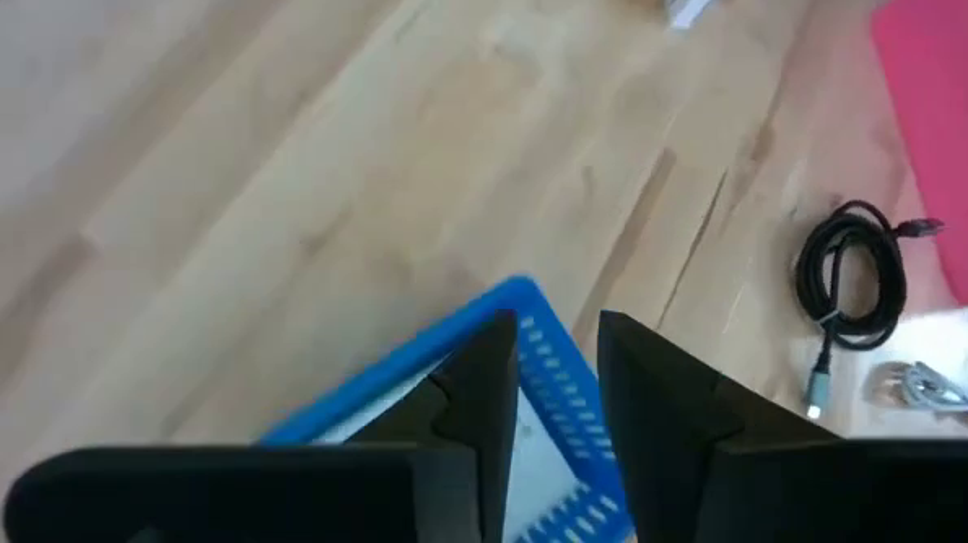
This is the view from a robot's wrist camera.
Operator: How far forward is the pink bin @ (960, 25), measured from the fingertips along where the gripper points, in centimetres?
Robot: 28.5
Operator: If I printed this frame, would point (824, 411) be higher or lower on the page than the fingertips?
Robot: lower
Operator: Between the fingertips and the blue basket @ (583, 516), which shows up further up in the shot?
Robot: the fingertips
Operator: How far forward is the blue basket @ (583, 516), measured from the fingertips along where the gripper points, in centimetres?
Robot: 8.0
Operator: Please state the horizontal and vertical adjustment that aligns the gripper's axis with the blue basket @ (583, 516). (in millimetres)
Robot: 18 to the right, 138 down
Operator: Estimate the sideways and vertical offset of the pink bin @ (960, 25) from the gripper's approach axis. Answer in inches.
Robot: 11.2 to the right, 2.8 up
